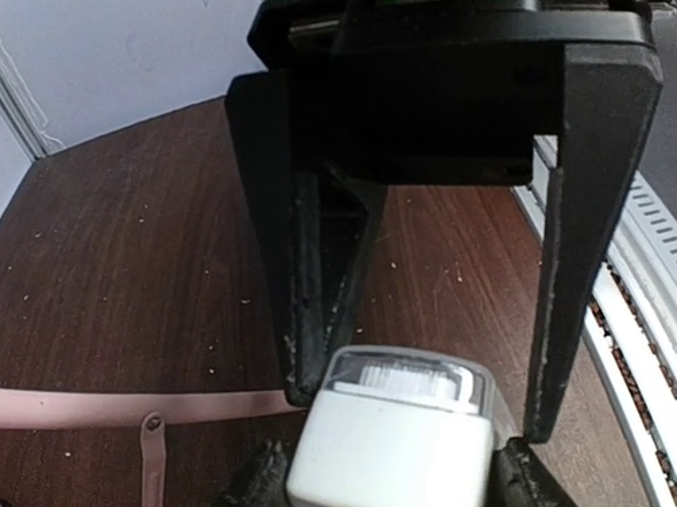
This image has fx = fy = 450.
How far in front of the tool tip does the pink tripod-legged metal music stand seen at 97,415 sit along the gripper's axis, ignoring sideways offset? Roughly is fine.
About 28 mm
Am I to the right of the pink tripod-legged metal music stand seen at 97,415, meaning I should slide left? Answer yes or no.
Yes
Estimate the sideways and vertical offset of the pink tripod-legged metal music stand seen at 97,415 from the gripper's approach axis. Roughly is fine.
106 mm to the left, 29 mm down
